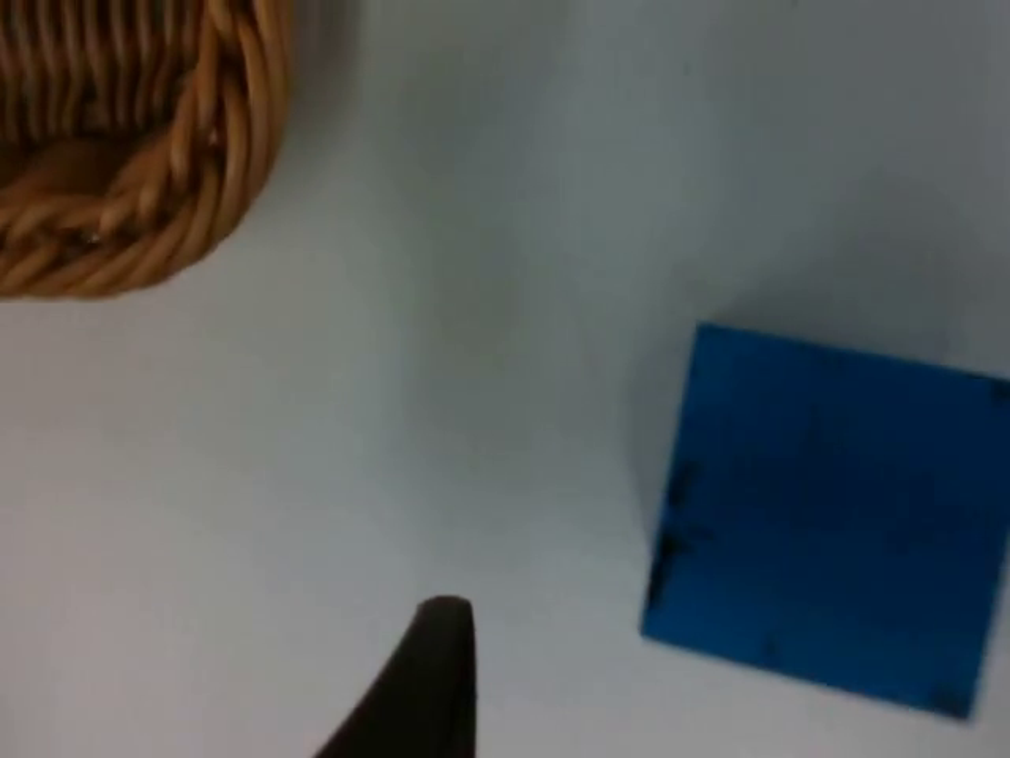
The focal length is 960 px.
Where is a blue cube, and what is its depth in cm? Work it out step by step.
Location: (829, 514)
Opposite edges: (804, 680), (868, 354)
Apparent span = √((868 − 804)² + (680 − 354)²) = 332 px
Actual span ≈ 5.0 cm
Distance from the camera = focal length × actual span ÷ apparent span = 960 × 5.0 ÷ 332 = 14.5 cm
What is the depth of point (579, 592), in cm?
20.2
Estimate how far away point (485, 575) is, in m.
0.206
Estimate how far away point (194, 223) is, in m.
0.154
